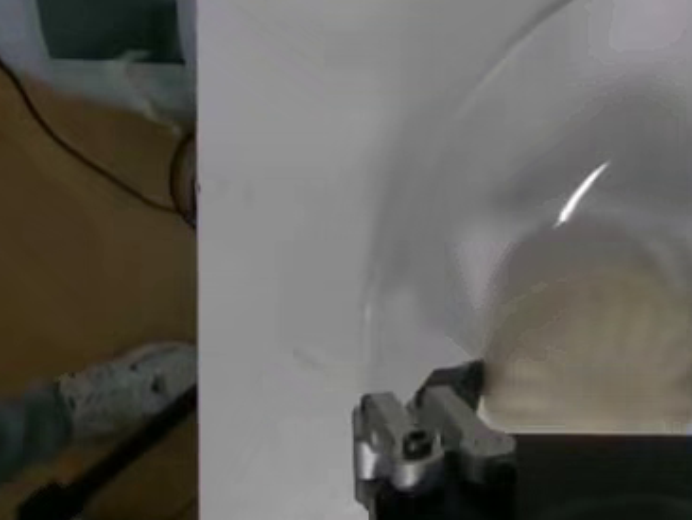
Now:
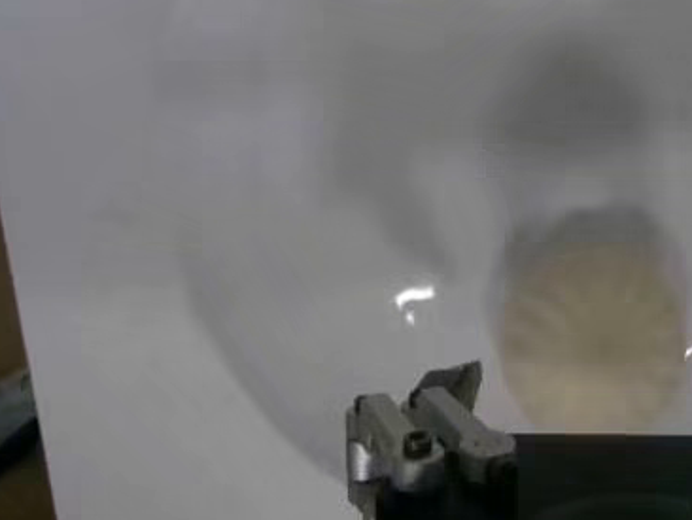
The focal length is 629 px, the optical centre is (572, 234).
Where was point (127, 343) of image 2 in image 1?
[297, 481]
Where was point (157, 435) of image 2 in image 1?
out of view
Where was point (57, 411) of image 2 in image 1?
out of view
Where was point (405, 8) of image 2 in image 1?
[636, 181]
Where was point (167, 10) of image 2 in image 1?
[390, 152]
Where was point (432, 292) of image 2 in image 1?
hidden
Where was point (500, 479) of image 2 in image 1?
on the gripper
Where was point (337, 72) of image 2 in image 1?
[553, 239]
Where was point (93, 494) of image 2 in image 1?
out of view
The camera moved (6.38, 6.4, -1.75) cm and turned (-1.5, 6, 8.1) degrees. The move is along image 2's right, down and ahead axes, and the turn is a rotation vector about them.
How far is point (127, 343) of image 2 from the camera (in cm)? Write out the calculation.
Same point in image 1: (297, 481)
Lens distortion: small
Corrected for the turn = (297, 481) rotated by (1.5, -6, -8.1) degrees = (257, 516)
Shift in y = 516 - 343 = 173 px
Pixels from centre = 516 - 234 = 282 px
Depth = (focal length * move down - pixels from centre * move ahead) / shift = (629 * 6.4 - 282 * (-1.75)) / 173 = (4025.6 - (-493.5)) / 173 = 4519.1 / 173 = 26.1 cm
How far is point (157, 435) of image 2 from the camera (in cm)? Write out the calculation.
Same point in image 1: out of view, so can't triangulate
Estimated depth: about 26.4 cm
